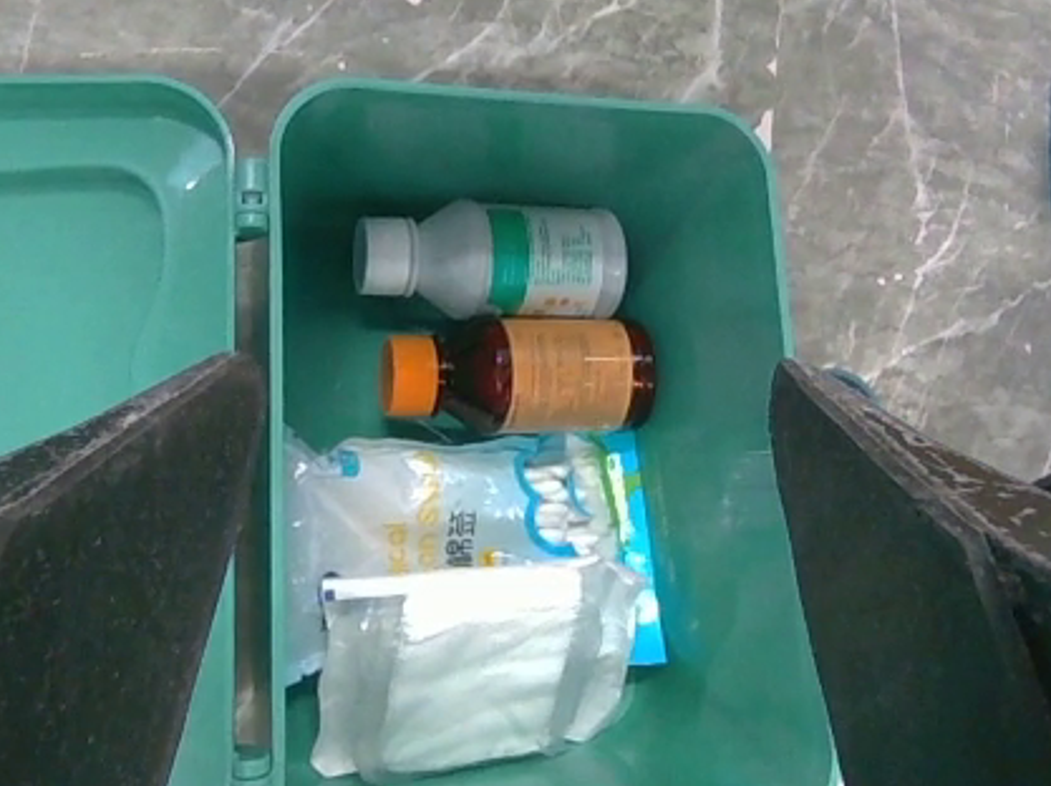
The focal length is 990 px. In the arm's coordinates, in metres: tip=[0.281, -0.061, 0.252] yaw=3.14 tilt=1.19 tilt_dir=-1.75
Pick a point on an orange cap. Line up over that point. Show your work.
Orange cap: pixel (412, 369)
Where the gripper would land: (329, 473)
Error right in the picture ≈ 0.025 m
Error up in the picture ≈ 0.036 m
Picture right, in the arm's axes = (cos(yaw), sin(yaw)) = (cos(3.14), sin(3.14)) = (-1.000, 0.002)
Picture up, in the arm's axes = (-sin(yaw), cos(yaw)) = (-0.002, -1.000)
Move = error right × picture right + error up × picture up = 0.025 × (-1.000, 0.002) + 0.036 × (-0.002, -1.000) = (-0.025, -0.036) m
New position = tip + move = (0.281, -0.061) + (-0.025, -0.036) = (0.256, -0.097) m
Length of the move = √((-0.025)² + (-0.036)²) = 0.044 m
Lined up before the move (within 0.02 m)? 0.044 ≥ 0.02, so no
